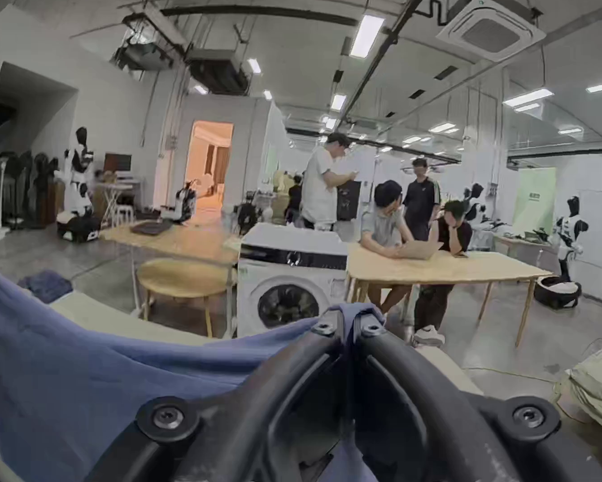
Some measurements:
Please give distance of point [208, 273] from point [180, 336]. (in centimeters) 100.7 cm
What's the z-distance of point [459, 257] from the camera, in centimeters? Its depth is about 189.1 cm.
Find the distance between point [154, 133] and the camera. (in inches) That's 200.0 in.
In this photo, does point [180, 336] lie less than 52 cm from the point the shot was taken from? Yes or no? no
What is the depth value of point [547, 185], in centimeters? Its depth is about 295.5 cm.
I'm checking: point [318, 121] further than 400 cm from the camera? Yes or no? yes
